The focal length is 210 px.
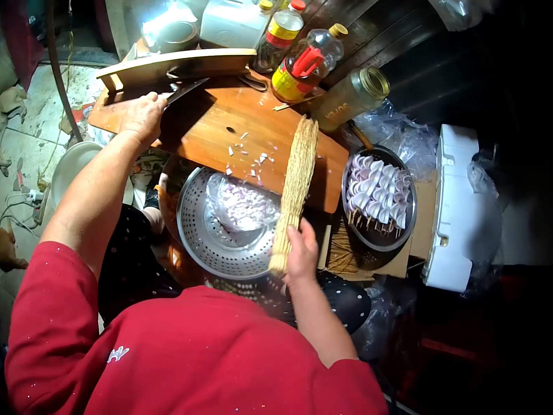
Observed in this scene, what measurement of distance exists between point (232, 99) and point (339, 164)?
37.3 centimetres

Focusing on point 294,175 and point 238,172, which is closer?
point 294,175

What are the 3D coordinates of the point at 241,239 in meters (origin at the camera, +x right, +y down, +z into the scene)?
(-0.108, 0.099, 0.645)

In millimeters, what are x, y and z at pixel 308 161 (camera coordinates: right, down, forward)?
(69, -100, 455)

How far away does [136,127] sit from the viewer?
0.950 feet

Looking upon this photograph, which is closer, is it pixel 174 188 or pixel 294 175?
pixel 294 175

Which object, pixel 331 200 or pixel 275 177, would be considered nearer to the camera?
pixel 275 177

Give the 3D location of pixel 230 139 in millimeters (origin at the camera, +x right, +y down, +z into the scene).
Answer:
(-118, -176, 524)

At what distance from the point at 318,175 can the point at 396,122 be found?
416mm

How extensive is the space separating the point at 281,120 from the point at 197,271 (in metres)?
0.60

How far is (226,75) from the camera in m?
0.51

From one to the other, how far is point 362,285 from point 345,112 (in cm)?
73.1

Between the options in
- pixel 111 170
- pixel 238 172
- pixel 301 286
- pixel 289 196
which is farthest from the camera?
pixel 238 172

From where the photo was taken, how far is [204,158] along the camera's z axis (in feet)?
1.64

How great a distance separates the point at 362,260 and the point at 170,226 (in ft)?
2.52

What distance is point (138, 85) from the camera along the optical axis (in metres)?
0.45

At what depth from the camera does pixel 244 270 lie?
0.57 metres

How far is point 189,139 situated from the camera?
0.48 metres

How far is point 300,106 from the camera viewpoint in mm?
595

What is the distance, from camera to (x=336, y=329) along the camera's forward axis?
1.093ft

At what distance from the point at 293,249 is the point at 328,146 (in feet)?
1.27

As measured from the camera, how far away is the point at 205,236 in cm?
59.0

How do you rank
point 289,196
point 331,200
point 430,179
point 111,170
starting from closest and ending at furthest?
point 111,170 < point 289,196 < point 331,200 < point 430,179
